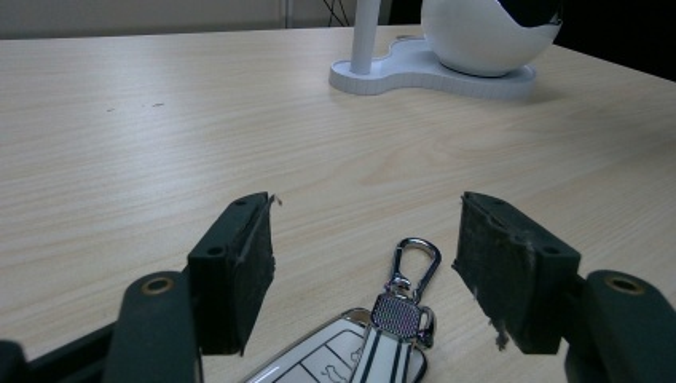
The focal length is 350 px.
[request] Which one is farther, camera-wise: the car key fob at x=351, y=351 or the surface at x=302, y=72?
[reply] The surface at x=302, y=72
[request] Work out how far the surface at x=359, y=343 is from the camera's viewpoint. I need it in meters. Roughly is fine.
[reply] Approximately 0.11 metres
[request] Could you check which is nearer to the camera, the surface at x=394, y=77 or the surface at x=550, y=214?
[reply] The surface at x=550, y=214
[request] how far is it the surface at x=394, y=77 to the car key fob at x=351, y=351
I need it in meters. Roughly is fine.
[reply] Approximately 0.27 metres
